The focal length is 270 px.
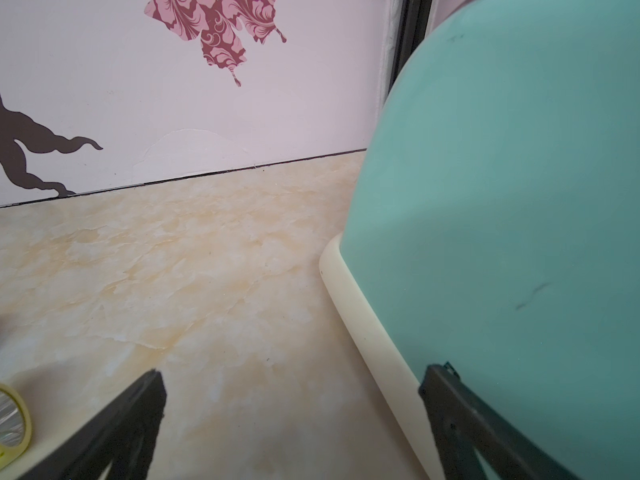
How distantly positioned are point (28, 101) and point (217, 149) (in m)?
0.254

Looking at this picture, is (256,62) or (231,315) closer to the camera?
(231,315)

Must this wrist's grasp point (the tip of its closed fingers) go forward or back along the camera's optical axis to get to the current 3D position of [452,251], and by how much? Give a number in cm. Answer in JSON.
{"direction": "forward", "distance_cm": 2.5}

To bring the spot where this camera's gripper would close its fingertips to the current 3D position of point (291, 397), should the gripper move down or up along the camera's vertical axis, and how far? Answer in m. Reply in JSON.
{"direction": "down", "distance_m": 0.055}

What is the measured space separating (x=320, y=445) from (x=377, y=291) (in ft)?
0.315

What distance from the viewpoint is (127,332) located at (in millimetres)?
219

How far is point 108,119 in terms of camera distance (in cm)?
36.9

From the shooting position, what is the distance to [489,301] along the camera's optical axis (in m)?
0.110

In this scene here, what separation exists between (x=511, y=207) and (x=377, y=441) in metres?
0.151

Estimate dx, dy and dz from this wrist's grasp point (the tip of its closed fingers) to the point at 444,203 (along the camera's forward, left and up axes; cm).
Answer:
(2.6, -6.2, 6.3)

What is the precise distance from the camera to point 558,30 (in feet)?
0.272

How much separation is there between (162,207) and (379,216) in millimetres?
327

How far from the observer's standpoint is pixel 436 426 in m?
0.096

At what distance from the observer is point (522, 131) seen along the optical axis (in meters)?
0.094

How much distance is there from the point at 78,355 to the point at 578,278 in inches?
11.97

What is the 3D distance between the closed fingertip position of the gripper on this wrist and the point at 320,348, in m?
0.126

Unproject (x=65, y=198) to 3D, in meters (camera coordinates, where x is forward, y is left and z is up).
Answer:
(0.369, 0.386, 0.059)

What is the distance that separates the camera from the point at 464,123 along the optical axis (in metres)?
0.110

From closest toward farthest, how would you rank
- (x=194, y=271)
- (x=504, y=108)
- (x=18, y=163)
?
(x=504, y=108) → (x=194, y=271) → (x=18, y=163)

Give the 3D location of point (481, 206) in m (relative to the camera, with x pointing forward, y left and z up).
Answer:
(0.108, -0.060, 0.012)

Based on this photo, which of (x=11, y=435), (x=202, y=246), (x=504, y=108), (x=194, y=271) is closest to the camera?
(x=504, y=108)

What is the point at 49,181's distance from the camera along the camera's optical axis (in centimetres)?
38.0

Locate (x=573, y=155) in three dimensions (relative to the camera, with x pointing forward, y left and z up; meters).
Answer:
(0.083, -0.072, 0.023)

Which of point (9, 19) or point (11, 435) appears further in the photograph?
point (9, 19)

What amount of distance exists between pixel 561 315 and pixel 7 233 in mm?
525

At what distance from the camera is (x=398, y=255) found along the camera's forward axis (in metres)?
0.151

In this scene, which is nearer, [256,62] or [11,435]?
[11,435]
